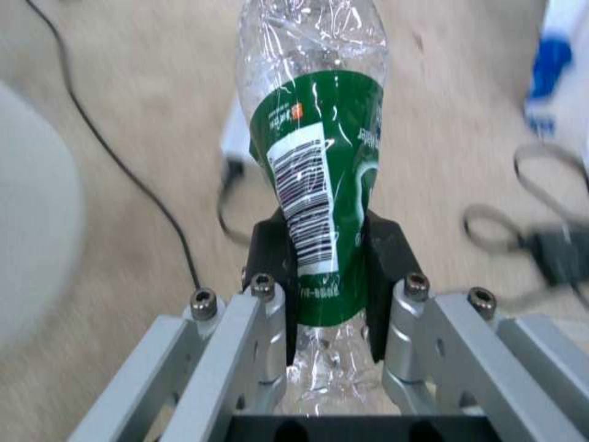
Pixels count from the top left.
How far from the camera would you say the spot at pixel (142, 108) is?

roughly 64.4 centimetres

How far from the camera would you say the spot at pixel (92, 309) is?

roughly 43.6 centimetres

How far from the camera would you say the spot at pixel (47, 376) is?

roughly 39.0 centimetres

